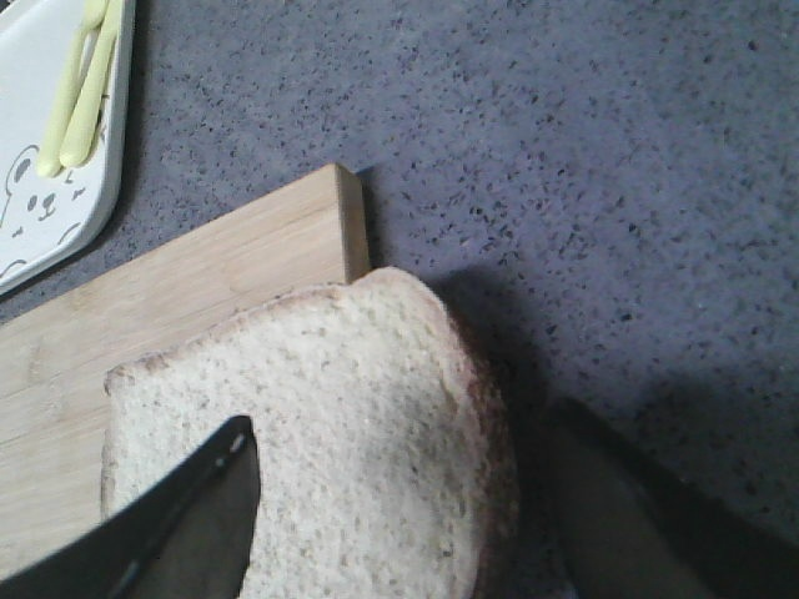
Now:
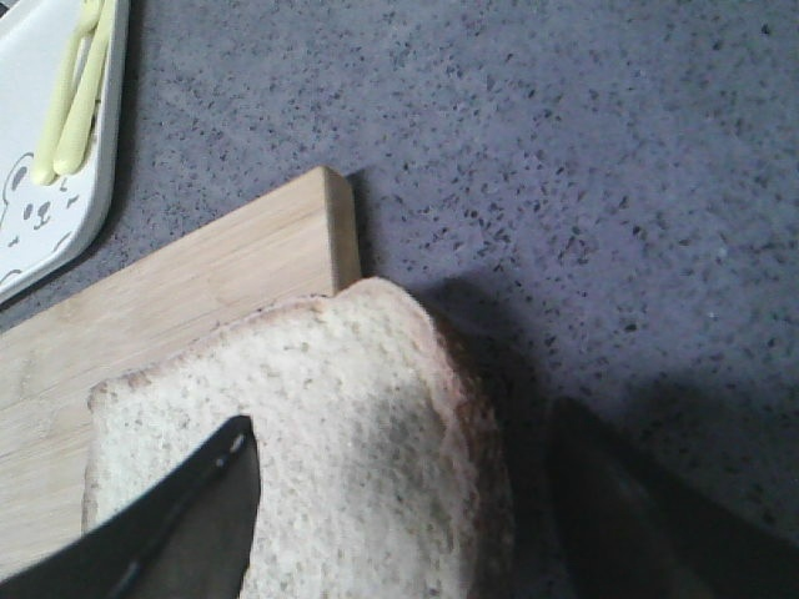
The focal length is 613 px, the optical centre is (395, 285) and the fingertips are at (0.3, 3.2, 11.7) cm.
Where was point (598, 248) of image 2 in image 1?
[596, 244]
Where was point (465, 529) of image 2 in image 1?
[476, 495]
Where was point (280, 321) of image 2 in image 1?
[297, 307]
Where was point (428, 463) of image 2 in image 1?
[441, 437]
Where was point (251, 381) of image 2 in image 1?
[270, 363]
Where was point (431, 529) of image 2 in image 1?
[444, 496]
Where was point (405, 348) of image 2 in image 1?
[419, 332]
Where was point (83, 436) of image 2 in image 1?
[96, 419]
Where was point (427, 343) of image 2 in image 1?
[440, 328]
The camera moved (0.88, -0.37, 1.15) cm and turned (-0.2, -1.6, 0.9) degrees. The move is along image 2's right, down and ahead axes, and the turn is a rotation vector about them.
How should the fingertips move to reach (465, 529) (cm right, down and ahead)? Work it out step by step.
Same point in image 1: (476, 495)
Lens distortion: small
With the camera's turn undone = (476, 495) rotated by (0.2, 1.6, -0.9) degrees = (497, 492)
Disparity in y = 492 - 529 = -37 px
Pixels from centre = 492 - 285 = 207 px
Depth = (focal length * move down - pixels from centre * move ahead) / disparity = (613 * (-0.37) - 207 * 1.15) / (-37) = (-226.81 - 238.05) / (-37) = -464.86 / (-37) = 12.6 cm
Right of the camera = (x - centre x) * depth / focal length = (465 - 395) * 12.6 / 613 = 1.4 cm
Down from the camera = (y - centre y) * depth / focal length = (529 - 285) * 12.6 / 613 = 5.0 cm
Offset = (right, down, depth) - fingertips = (1.4, 5.0, 12.6) - (0.3, 3.2, 11.7) = (1.1, 1.8, 0.9) cm
Would closing now pinch that exact spot? no
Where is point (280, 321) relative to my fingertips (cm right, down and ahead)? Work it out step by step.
Same point in image 1: (297, 307)
Lens distortion: small
With the camera's turn undone = (297, 307) rotated by (0.2, 1.6, -0.9) degrees = (315, 306)
Disparity in x = 315 - 280 = 35 px
Pixels from centre = 315 - 395 = -80 px
Depth = (focal length * move right - pixels from centre * move ahead) / disparity = (613 * 0.88 - (-80) * 1.15) / 35 = (539.44 - (-92)) / 35 = 631.44 / 35 = 18.0 cm
Right of the camera = (x - centre x) * depth / focal length = (280 - 395) * 18.0 / 613 = -3.4 cm
Down from the camera = (y - centre y) * depth / focal length = (321 - 285) * 18.0 / 613 = 1.1 cm
Offset = (right, down, depth) - fingertips = (-3.4, 1.1, 18.0) - (0.3, 3.2, 11.7) = (-3.7, -2.1, 6.3) cm
Would closing now pinch that exact spot? no
